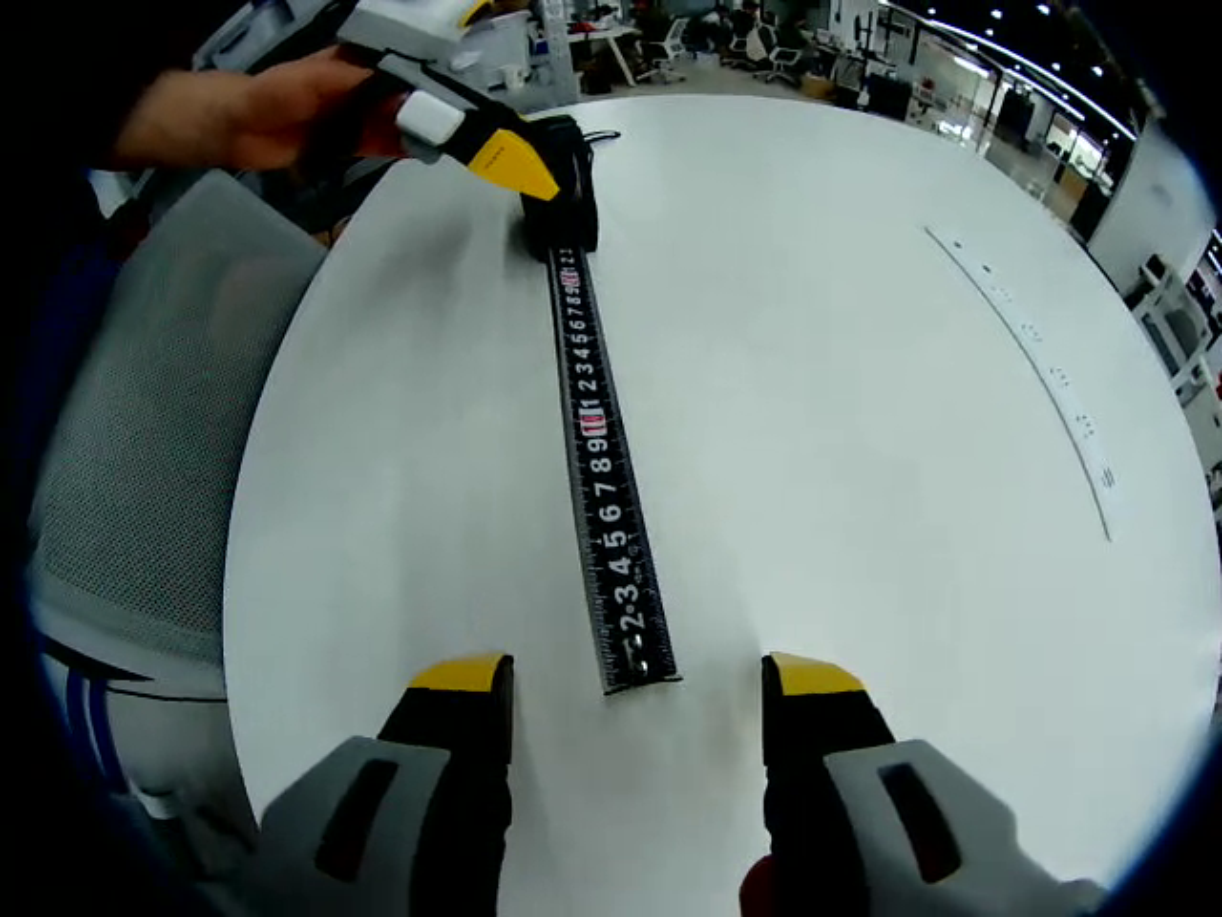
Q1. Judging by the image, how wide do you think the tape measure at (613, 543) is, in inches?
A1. About 0.9in across.

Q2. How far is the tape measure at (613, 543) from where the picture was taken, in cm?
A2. I'd estimate 14.2cm.

